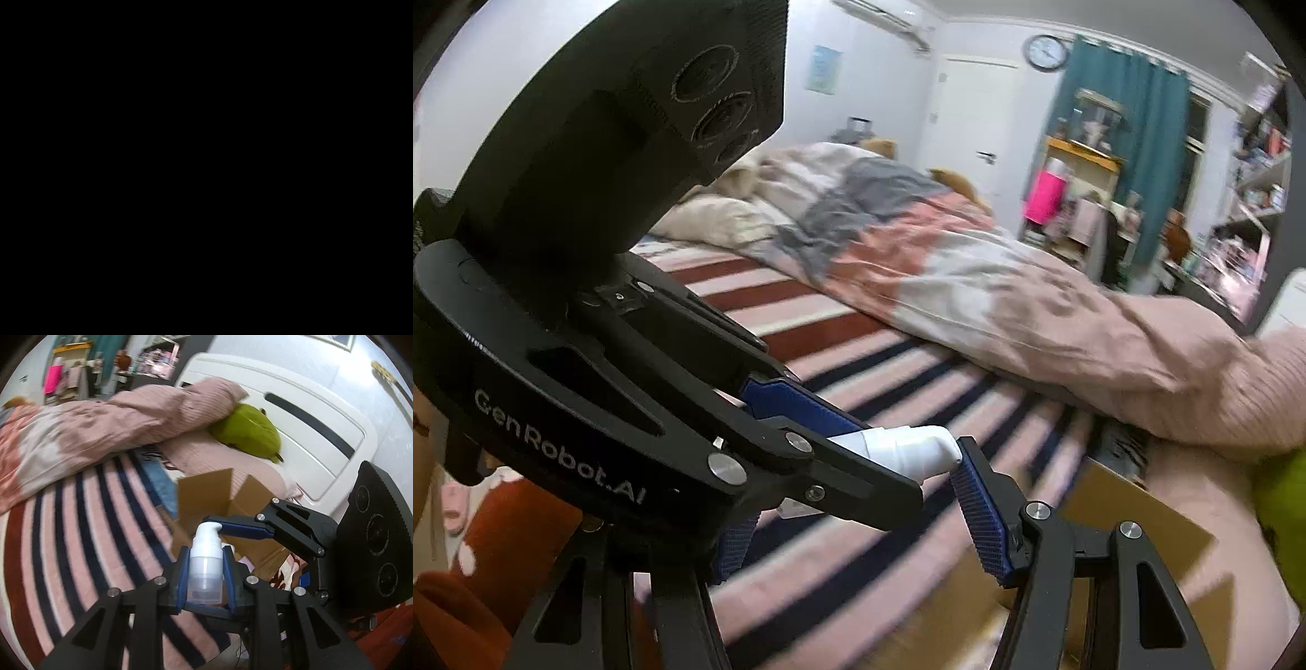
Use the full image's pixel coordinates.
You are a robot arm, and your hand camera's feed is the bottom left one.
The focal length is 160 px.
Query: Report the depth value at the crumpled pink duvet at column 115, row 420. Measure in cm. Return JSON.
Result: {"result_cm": 35.2}
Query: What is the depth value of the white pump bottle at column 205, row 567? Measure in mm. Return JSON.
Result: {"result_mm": 100}
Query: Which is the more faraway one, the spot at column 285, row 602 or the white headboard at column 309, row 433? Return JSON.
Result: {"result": "white headboard at column 309, row 433"}
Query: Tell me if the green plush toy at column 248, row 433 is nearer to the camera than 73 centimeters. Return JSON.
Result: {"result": true}
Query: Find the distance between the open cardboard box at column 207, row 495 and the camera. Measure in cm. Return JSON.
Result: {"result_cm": 27.9}
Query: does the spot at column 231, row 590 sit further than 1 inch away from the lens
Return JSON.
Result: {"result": true}
